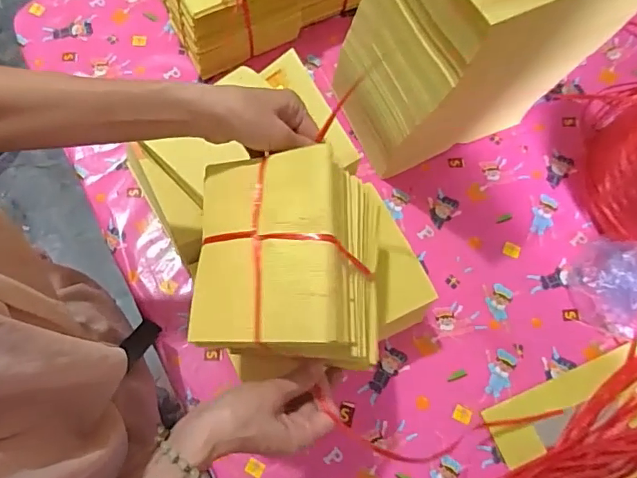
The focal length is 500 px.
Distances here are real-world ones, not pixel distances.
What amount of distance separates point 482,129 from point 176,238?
43.1 cm

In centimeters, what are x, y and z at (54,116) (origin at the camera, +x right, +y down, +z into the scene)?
(-20.3, -9.4, 36.8)

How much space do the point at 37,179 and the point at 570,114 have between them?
1.364m

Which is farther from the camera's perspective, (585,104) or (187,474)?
(585,104)

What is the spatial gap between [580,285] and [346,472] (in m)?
0.384

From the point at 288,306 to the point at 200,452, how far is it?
12.6cm

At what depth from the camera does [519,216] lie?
721 millimetres

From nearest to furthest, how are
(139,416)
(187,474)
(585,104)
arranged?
(187,474), (139,416), (585,104)

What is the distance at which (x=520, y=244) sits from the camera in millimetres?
709

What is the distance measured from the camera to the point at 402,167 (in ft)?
2.332

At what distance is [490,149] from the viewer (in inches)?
29.38

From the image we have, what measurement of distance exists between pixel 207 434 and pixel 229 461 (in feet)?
0.825

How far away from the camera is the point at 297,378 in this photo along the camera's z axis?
42.2cm

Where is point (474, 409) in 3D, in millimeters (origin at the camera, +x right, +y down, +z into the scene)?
(187, 208, 630)

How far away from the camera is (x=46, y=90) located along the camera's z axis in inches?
14.13

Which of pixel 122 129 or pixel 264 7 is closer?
pixel 122 129

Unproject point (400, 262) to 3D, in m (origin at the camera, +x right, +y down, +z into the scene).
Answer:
(0.087, 0.026, 0.557)

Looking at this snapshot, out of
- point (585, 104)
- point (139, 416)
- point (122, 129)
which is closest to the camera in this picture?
point (122, 129)

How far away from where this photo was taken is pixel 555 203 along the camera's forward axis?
72.9cm

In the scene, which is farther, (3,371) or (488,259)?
(488,259)

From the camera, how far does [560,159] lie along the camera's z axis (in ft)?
2.462

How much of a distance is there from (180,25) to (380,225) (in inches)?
16.28

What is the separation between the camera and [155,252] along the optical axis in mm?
648
